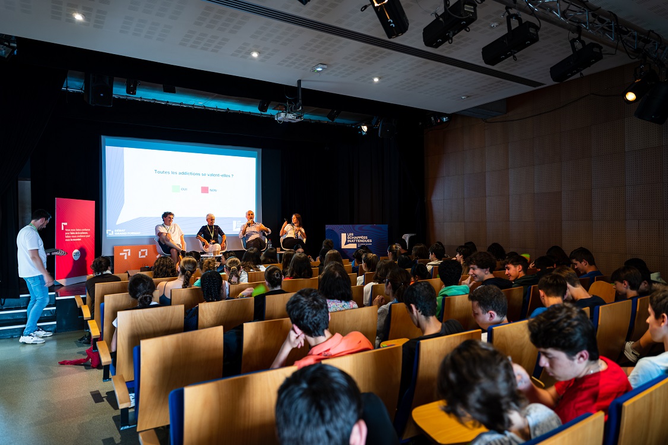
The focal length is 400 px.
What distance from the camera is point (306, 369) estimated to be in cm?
109

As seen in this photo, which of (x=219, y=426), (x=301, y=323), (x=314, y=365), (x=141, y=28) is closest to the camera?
(x=314, y=365)

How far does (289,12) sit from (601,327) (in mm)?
4045

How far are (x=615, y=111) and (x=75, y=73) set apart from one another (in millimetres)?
9401

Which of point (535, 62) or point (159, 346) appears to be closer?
point (159, 346)

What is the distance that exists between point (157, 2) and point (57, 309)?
438cm

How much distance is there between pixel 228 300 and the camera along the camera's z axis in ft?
10.6

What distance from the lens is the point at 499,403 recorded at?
42.4 inches

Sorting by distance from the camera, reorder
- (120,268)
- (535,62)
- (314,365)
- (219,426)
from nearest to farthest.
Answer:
1. (314,365)
2. (219,426)
3. (535,62)
4. (120,268)

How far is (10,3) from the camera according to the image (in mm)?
3965

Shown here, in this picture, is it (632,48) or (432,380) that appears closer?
(432,380)

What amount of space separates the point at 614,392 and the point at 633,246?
621 centimetres

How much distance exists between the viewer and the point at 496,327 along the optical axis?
7.36ft

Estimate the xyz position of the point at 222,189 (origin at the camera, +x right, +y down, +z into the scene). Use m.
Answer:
(-2.83, -0.83, 10.33)

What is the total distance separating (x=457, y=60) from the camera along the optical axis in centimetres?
573

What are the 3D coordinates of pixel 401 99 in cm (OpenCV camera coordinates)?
(126, -228, 752)

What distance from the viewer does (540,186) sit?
7887mm

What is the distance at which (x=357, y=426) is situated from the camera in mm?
1008

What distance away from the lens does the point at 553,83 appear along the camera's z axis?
272 inches

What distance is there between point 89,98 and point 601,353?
24.1 ft

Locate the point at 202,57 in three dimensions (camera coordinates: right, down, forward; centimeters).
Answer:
(-176, -221, 543)

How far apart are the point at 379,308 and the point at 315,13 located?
3154mm

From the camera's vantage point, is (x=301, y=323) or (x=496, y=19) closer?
(x=301, y=323)
